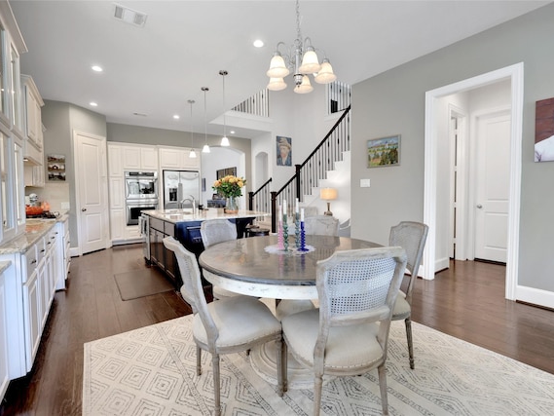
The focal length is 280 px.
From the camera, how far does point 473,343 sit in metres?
2.19

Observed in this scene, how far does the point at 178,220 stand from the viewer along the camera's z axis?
11.1ft

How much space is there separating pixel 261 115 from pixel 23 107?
540cm

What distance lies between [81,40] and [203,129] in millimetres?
4079

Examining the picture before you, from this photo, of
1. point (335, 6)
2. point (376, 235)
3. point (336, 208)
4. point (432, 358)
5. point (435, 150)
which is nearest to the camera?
point (432, 358)

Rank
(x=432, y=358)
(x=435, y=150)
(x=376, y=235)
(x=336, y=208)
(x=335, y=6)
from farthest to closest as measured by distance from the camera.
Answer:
(x=336, y=208)
(x=376, y=235)
(x=435, y=150)
(x=335, y=6)
(x=432, y=358)

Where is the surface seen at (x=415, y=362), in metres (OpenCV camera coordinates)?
(0.96, 1.07, 1.94)

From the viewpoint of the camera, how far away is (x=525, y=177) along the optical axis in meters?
2.90

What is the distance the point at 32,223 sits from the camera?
3.20m

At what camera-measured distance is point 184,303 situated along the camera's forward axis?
10.2 feet

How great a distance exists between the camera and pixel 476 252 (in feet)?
15.7

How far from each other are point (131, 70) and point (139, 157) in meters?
3.19

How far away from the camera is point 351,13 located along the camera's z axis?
273cm

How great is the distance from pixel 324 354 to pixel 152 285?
3061 millimetres

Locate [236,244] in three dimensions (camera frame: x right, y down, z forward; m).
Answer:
(-0.34, 0.30, 2.31)

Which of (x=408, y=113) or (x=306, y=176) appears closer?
(x=408, y=113)

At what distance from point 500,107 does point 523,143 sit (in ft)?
6.21

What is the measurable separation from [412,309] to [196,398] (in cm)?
222

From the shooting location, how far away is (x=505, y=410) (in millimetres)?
1514

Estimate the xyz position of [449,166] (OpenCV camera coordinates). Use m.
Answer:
(2.51, -0.61, 4.06)

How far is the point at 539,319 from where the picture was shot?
2588 mm

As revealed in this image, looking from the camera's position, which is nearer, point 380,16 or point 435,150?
point 380,16

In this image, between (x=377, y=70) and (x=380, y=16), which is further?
(x=377, y=70)
